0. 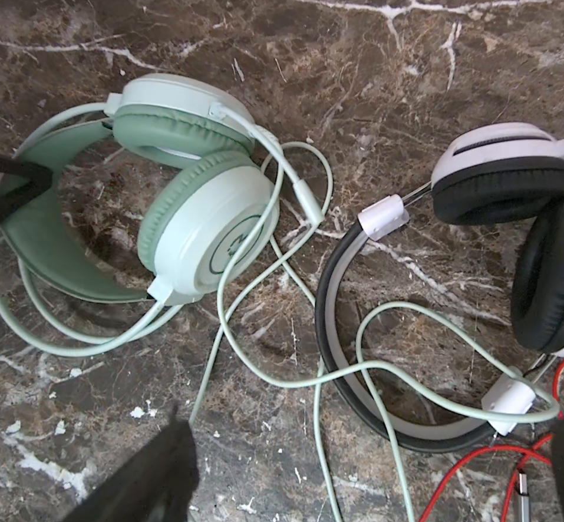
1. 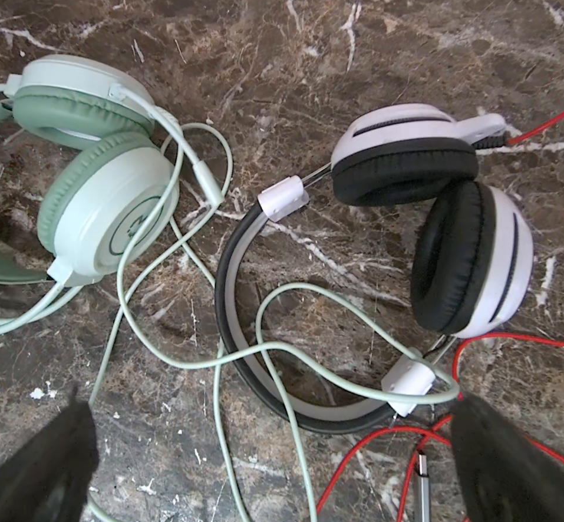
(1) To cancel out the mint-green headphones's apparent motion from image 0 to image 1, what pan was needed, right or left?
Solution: left
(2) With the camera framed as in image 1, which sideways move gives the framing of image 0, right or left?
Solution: left
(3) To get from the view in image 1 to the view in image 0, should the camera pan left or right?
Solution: left
